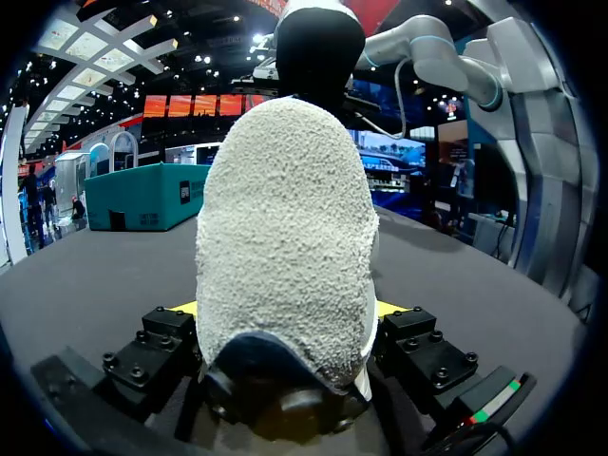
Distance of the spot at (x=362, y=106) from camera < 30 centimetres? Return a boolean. True
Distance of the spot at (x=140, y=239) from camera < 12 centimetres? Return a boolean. False
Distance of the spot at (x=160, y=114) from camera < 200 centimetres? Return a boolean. False
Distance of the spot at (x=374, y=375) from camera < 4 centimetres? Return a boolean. False
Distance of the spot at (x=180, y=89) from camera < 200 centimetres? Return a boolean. False
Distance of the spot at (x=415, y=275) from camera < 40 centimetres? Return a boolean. True
